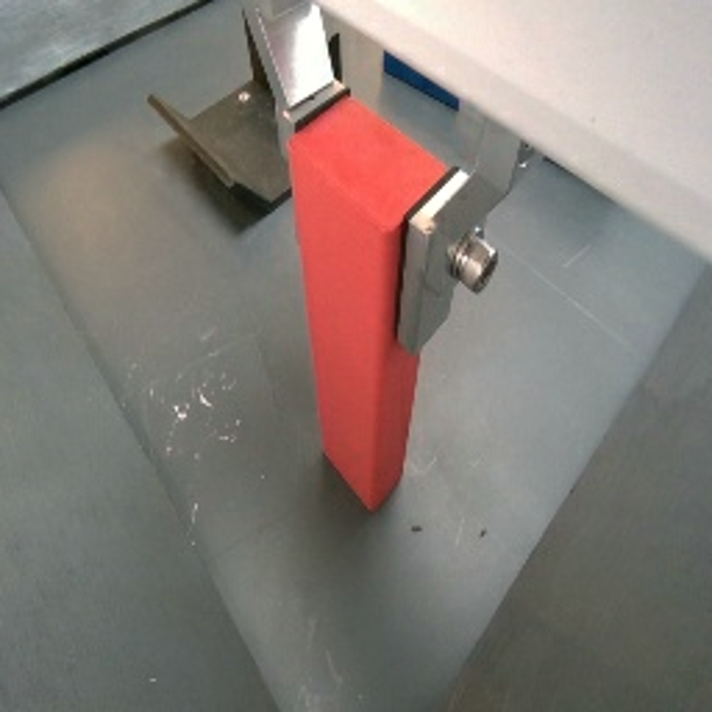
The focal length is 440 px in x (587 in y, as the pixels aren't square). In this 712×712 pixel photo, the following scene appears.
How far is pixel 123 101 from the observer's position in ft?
1.353

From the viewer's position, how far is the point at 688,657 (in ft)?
0.457

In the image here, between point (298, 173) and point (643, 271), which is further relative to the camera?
point (643, 271)

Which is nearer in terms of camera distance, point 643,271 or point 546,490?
point 546,490

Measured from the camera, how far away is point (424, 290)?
0.382ft

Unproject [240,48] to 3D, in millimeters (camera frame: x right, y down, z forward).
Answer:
(-111, -239, 447)

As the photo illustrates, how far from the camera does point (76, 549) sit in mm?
180

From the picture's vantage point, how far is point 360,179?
0.114 m

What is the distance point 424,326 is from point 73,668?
0.495ft

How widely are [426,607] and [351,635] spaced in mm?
37

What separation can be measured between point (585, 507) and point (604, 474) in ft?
0.061

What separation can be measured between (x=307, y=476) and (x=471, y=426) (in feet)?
0.314

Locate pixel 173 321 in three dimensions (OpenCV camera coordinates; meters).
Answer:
(-0.117, -0.017, 0.290)

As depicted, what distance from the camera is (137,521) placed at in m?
0.205

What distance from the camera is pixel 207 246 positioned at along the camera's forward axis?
0.321 metres

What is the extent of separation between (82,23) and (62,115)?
0.091 metres

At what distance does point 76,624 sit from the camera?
16.2 centimetres

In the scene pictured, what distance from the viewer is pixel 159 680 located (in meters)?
0.164

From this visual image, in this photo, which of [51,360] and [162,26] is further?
[162,26]

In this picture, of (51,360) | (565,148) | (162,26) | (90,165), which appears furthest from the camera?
(162,26)

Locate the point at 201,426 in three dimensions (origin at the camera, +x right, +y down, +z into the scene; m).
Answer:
(-0.086, 0.031, 0.255)

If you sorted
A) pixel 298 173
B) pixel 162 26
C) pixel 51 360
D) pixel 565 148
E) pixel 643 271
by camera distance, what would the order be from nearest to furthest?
pixel 565 148, pixel 298 173, pixel 51 360, pixel 643 271, pixel 162 26

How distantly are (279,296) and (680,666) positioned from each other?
0.245 metres
